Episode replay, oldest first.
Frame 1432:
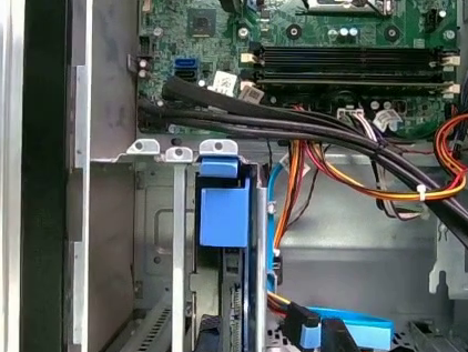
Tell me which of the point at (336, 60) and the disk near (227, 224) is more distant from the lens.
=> The point at (336, 60)
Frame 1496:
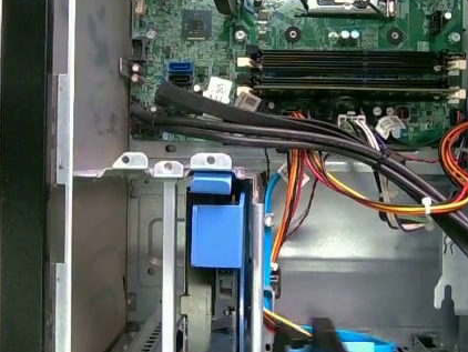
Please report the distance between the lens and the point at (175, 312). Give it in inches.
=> 7.6 in
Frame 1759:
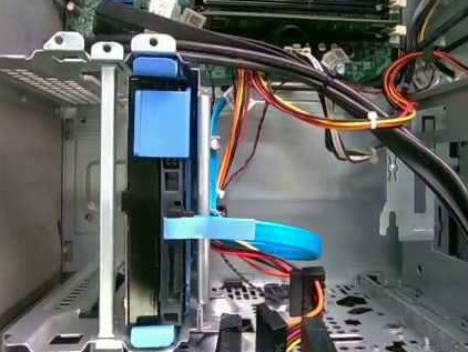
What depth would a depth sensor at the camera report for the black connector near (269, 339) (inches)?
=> 6.3 in
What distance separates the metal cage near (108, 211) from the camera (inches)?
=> 6.9 in
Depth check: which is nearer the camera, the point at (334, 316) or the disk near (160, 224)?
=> The disk near (160, 224)
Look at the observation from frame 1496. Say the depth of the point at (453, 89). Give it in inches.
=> 11.4 in
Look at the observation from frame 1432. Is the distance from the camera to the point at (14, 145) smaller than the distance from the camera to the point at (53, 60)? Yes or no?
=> No
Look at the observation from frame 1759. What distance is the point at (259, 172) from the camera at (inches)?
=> 13.2 in
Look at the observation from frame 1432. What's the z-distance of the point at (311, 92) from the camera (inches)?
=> 12.6 in
